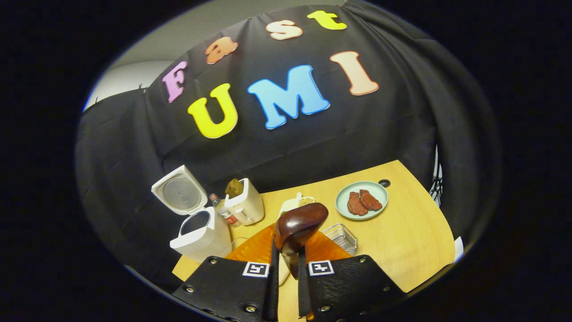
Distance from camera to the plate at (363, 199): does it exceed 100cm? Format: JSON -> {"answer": false}
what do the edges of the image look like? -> they're dark, with the scene showing in a rounded fisheye-style view.
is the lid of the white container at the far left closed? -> no, the lid is open.
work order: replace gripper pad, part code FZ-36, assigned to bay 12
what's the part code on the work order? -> FZ-36
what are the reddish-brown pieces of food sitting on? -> a light round plate
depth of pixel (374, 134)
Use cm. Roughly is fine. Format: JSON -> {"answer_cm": 64}
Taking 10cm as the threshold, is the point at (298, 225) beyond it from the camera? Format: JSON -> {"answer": false}
